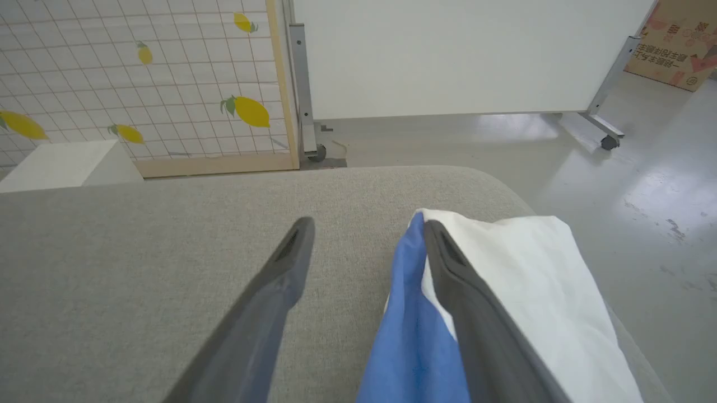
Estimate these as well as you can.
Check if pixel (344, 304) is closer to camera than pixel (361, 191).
yep
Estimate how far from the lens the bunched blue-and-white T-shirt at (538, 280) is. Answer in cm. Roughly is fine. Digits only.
18
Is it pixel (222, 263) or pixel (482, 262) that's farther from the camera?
pixel (222, 263)
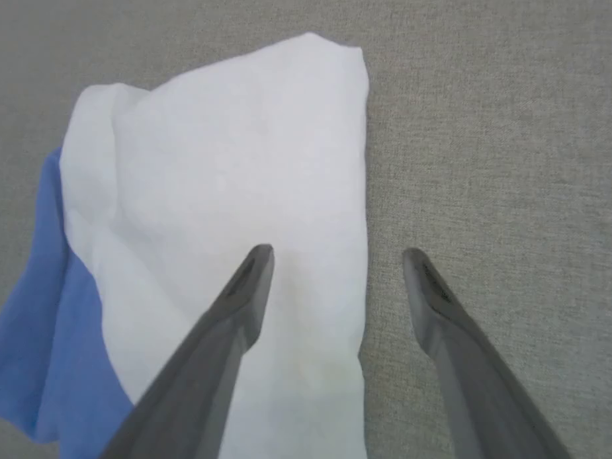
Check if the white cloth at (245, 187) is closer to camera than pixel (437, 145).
yep
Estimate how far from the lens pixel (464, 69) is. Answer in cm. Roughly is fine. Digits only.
16
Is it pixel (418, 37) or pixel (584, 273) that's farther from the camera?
pixel (418, 37)
